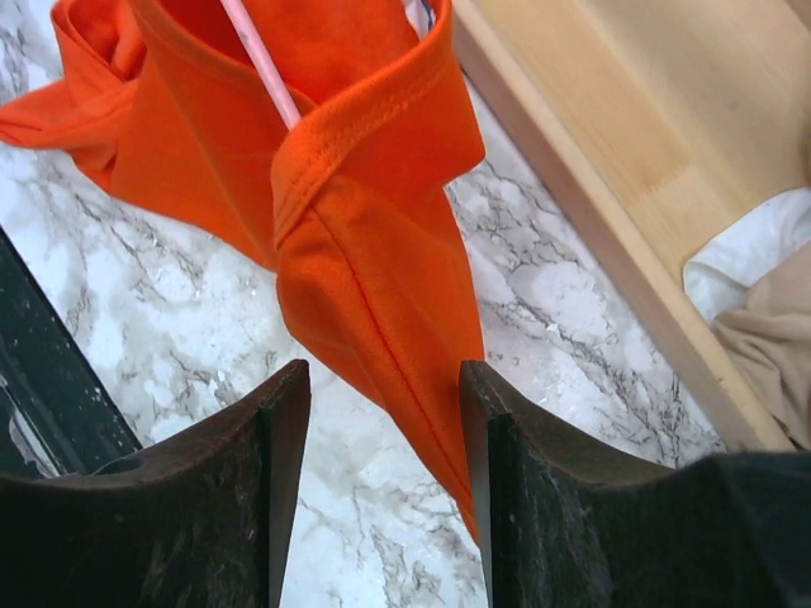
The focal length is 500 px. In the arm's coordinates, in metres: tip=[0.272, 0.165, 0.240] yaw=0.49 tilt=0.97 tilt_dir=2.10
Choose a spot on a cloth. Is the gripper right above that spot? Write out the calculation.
Cloth: at (368, 310)
Spot straight below the gripper: (385, 367)
Error right in the picture ≈ -0.003 m
Error up in the picture ≈ 0.015 m
Picture right, in the arm's axes = (cos(yaw), sin(yaw)) = (cos(0.49), sin(0.49)) = (0.882, 0.471)
Picture up, in the arm's axes = (-sin(yaw), cos(yaw)) = (-0.471, 0.882)
Move = error right × picture right + error up × picture up = -0.003 × (0.882, 0.471) + 0.015 × (-0.471, 0.882) = (-0.010, 0.012) m
Target = tip + move = (0.272, 0.165) + (-0.010, 0.012) = (0.262, 0.177) m
Length of the move = √((-0.010)² + 0.012²) = 0.016 m
Lined up (within 0.02 m)? 0.016 < 0.02, so yes
